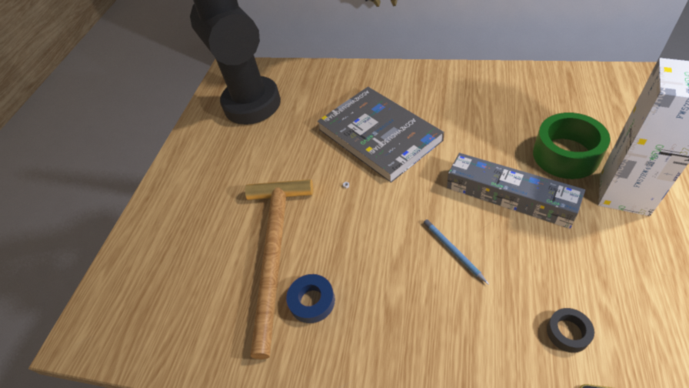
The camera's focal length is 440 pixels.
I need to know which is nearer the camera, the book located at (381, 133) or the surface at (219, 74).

book located at (381, 133)

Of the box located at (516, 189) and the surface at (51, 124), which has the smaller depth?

box located at (516, 189)

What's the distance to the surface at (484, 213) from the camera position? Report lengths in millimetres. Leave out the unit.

675

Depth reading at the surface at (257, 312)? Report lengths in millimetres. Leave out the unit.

594

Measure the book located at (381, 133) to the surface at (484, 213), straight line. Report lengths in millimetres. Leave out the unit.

227

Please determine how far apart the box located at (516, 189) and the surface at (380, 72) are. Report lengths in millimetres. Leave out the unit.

410

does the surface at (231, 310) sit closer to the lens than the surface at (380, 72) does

yep

